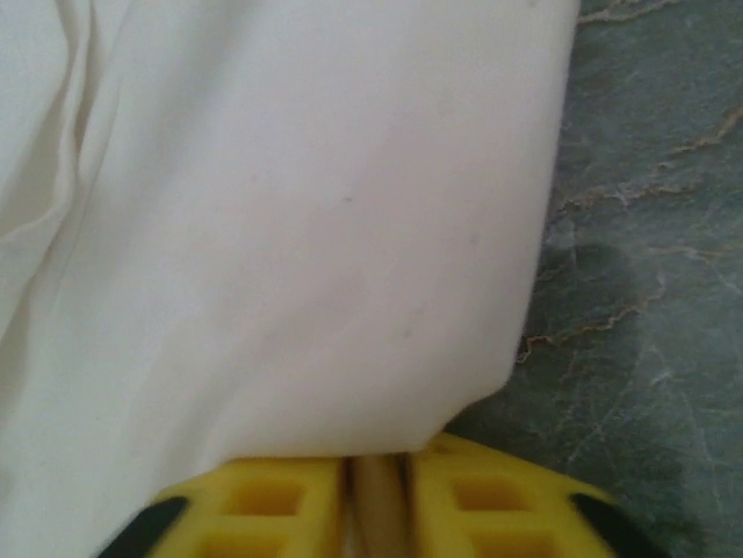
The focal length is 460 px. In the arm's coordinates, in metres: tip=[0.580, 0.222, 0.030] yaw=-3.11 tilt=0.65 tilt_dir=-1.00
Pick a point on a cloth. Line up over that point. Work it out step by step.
Cloth: pixel (272, 206)
Spot straight below the gripper: (378, 446)
Error right in the picture ≈ -0.020 m
Error up in the picture ≈ 0.050 m
Picture right, in the arm's axes = (cos(yaw), sin(yaw)) = (cos(-3.11), sin(-3.11)) = (-1.000, -0.032)
Picture up, in the arm's axes = (-sin(yaw), cos(yaw)) = (0.032, -1.000)
Move = error right × picture right + error up × picture up = -0.020 × (-1.000, -0.032) + 0.050 × (0.032, -1.000) = (0.022, -0.049) m
Target = tip + move = (0.580, 0.222) + (0.022, -0.049) = (0.602, 0.173) m
Distance to move = √(0.022² + (-0.049)²) = 0.054 m
Lined up before the move (within 0.02 m)? 0.054 ≥ 0.02, so no
